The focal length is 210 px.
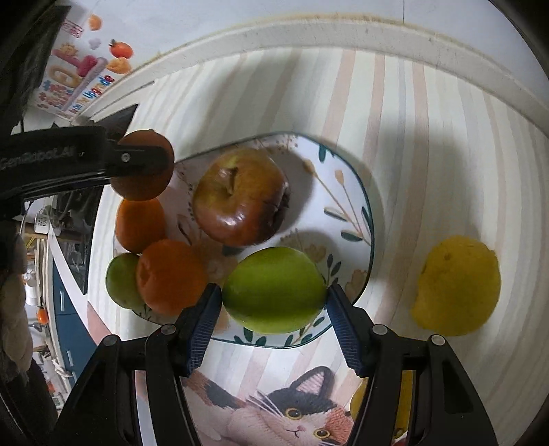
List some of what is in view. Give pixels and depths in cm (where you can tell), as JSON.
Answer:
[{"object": "lemon", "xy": [456, 284]}, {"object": "green fruit", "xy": [274, 290], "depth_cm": 10.1}, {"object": "floral plate", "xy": [349, 191], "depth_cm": 12.8}, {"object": "striped mat", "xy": [428, 144], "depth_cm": 12.9}]

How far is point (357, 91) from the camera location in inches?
6.08

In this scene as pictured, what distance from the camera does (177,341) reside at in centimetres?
6.8

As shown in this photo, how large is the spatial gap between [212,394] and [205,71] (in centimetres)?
41.0

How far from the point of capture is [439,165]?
12.5cm

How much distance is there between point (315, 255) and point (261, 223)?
0.164 ft

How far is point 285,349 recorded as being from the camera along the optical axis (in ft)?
0.50

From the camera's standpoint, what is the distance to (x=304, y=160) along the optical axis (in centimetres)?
14.5

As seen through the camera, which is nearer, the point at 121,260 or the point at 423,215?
the point at 423,215

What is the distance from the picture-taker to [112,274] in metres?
0.15

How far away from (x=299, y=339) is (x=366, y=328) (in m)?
0.06

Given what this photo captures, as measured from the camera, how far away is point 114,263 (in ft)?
0.52

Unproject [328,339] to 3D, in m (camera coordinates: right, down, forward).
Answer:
(0.042, 0.079, 0.142)

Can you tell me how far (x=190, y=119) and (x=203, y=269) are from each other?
0.615 ft

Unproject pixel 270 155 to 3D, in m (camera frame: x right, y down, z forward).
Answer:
(-0.002, -0.059, 0.154)

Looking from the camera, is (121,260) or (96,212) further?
(96,212)

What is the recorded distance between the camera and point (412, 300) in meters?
0.12

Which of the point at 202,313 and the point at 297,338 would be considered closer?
the point at 202,313
